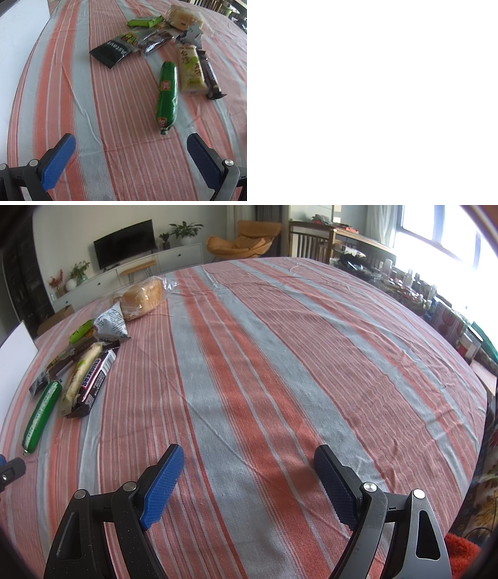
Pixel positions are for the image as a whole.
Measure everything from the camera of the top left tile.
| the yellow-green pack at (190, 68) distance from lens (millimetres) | 174 |
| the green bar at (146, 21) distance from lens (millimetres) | 212 |
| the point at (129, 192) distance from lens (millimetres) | 106 |
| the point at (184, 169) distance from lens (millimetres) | 119 |
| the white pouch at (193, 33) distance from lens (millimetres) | 191 |
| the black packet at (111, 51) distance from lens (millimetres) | 179 |
